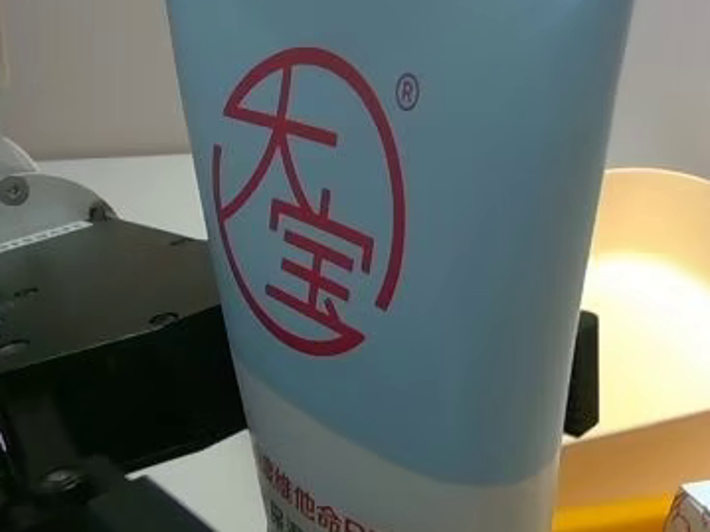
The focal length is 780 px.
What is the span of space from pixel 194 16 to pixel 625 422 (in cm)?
41.0

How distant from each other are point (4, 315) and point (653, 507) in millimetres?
235

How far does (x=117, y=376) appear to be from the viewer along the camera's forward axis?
12.7cm

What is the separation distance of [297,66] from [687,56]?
59.0 cm

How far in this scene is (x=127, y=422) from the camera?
13.0 centimetres

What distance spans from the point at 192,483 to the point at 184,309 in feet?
0.854

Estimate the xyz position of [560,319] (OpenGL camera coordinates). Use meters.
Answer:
(0.025, -0.007, -0.094)

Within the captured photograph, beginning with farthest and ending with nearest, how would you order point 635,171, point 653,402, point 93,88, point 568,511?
1. point 93,88
2. point 635,171
3. point 653,402
4. point 568,511

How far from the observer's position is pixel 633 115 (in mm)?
666

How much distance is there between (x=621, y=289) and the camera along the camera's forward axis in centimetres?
58.3

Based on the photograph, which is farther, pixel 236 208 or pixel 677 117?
pixel 677 117

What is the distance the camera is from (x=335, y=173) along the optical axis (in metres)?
0.090

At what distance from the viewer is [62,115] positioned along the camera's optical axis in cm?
72.9

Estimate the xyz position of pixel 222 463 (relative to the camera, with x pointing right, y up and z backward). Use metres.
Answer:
(-0.067, -0.100, -0.383)

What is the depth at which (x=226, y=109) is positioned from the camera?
3.79 inches

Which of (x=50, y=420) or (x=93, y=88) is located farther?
(x=93, y=88)

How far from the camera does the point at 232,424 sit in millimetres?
139

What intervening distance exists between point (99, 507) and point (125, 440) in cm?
3.1

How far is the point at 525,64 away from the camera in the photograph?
78 millimetres

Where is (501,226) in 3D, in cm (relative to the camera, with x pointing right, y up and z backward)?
(1.6, 0.4, -8.5)

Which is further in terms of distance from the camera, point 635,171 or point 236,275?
point 635,171

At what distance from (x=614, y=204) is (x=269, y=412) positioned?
521 mm

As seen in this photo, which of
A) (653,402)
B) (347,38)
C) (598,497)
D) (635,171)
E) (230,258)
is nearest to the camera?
(347,38)
